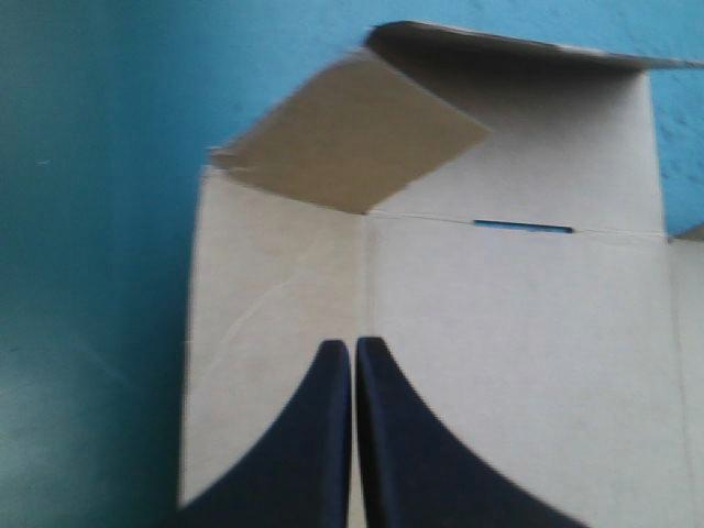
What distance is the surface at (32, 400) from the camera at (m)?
0.234 meters or so.
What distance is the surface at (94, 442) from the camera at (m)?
0.237 meters or so.
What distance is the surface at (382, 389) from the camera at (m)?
0.092 meters or so.
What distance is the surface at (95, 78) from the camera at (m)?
0.262 meters or so.
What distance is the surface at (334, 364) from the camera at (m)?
0.102 meters or so.
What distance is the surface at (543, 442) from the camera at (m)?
0.267 meters or so.
